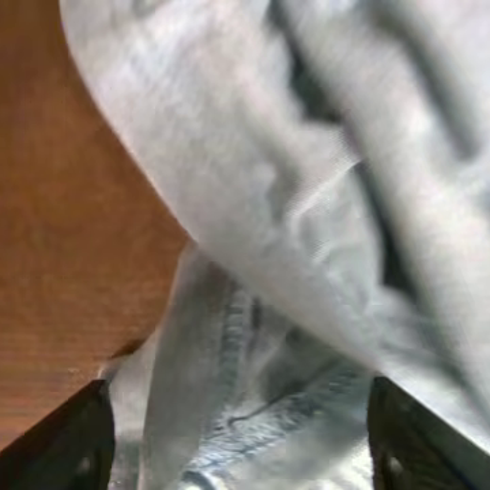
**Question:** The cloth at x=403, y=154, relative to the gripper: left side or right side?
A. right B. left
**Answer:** A. right

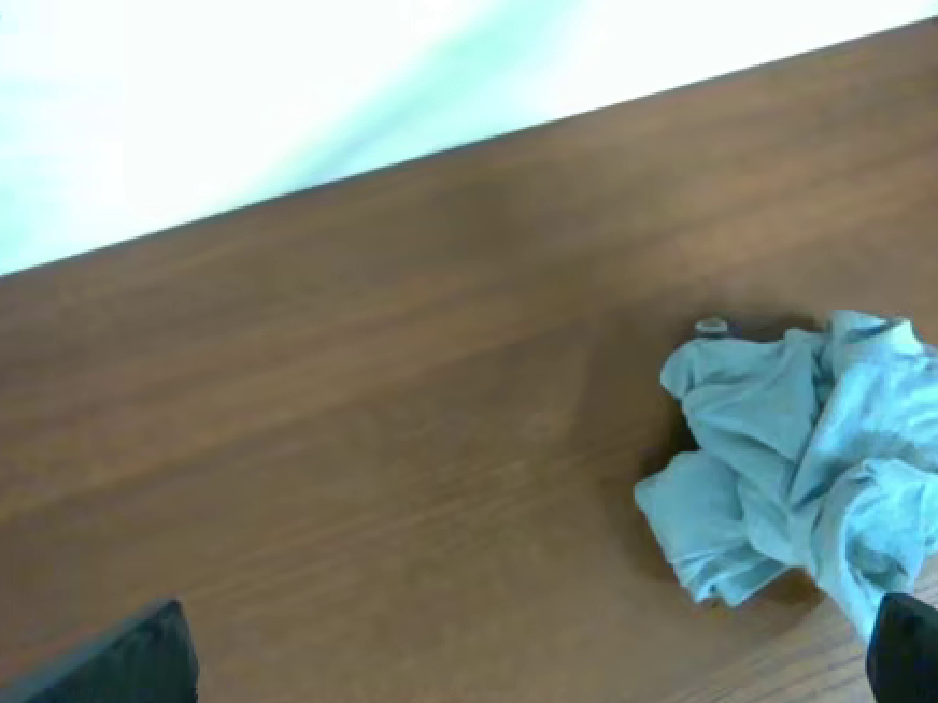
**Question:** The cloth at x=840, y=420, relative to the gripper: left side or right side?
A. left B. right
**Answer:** B. right

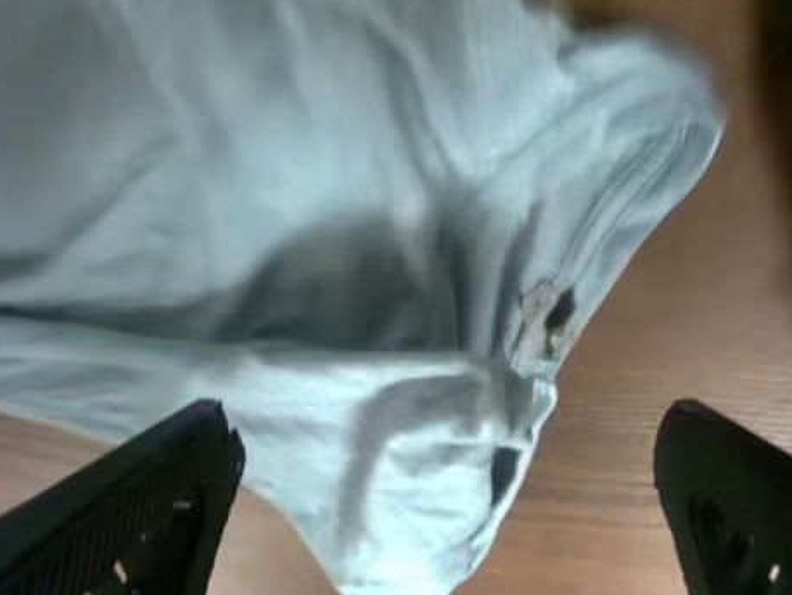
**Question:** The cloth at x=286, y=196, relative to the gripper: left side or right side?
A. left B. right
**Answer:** A. left

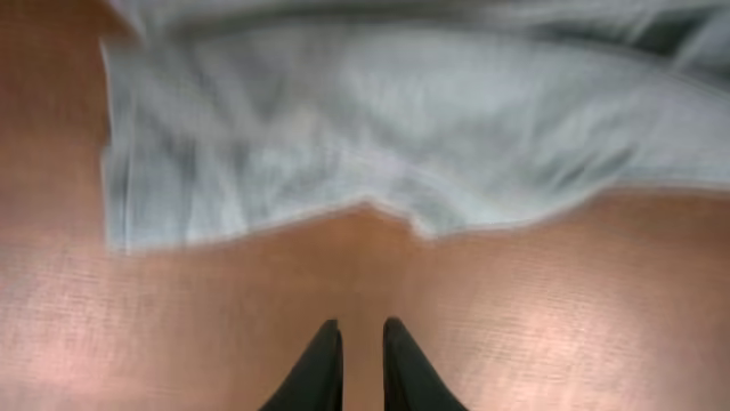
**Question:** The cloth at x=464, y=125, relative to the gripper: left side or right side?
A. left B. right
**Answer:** B. right

